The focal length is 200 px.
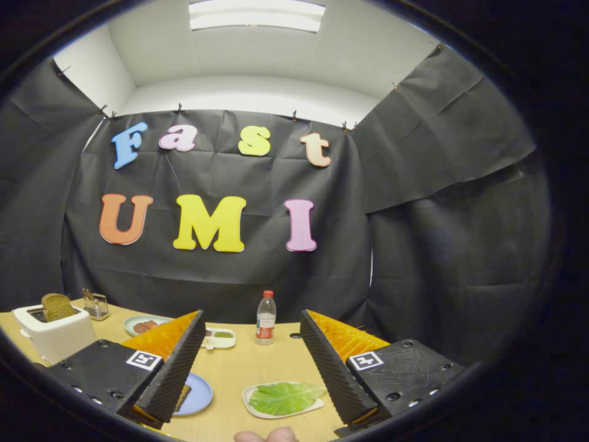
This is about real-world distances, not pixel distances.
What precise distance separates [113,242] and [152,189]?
1.296 ft

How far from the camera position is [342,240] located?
1.092m

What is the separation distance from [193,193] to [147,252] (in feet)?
1.389

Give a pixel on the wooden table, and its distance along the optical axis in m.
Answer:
(230,368), 0.349 m

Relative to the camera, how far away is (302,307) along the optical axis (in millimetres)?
979

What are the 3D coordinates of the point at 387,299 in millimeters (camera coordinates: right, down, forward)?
(521, 468, 900)

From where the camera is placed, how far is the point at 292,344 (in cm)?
53.5

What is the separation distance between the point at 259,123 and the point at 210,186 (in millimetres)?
609

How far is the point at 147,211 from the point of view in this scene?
80.4 centimetres

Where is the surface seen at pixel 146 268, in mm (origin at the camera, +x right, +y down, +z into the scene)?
(-698, 267, 729)

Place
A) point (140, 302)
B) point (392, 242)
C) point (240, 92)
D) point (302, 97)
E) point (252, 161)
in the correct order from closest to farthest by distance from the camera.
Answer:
point (140, 302)
point (392, 242)
point (252, 161)
point (240, 92)
point (302, 97)

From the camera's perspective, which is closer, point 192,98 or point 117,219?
point 117,219

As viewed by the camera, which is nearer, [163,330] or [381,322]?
[163,330]

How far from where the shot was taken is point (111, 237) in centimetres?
67.3

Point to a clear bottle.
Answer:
(265, 318)

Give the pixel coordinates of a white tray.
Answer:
(255, 408)

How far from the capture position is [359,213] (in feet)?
3.742

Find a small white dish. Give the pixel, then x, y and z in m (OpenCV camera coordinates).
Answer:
[221, 337], at (-0.228, 0.454, 0.523)

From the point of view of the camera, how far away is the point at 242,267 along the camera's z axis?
0.912 metres

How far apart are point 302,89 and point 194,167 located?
1.472 metres

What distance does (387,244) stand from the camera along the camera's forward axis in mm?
991
